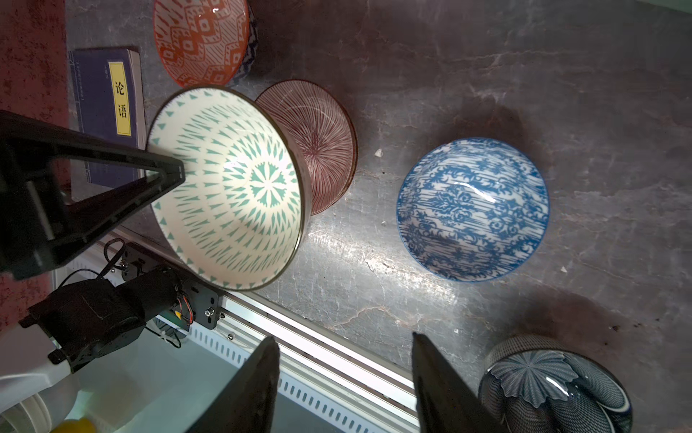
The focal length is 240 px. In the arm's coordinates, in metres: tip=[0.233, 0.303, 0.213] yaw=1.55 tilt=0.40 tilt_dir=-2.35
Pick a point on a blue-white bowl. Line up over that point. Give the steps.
Blue-white bowl: at (472, 203)
Spot straight below the gripper: (394, 226)
Gap right in the image: about 0.077 m
Gap up in the image: about 0.031 m
Image right, in the arm's axes = (cos(yaw), sin(yaw)) = (cos(1.55), sin(1.55)) = (0.021, 1.000)
Image up, in the arm's axes = (-sin(yaw), cos(yaw)) = (-1.000, 0.021)
Move = gap right * image right + gap up * image up = 0.077 * (0.021, 1.000) + 0.031 * (-1.000, 0.021) = (-0.029, 0.078) m
Target = tip + move = (0.233, 0.303) + (-0.029, 0.078) = (0.204, 0.381) m
Distance to move = sqrt((-0.029)^2 + 0.078^2) = 0.083 m
Lined up before the move (within 0.02 m)? 0.083 >= 0.02, so no
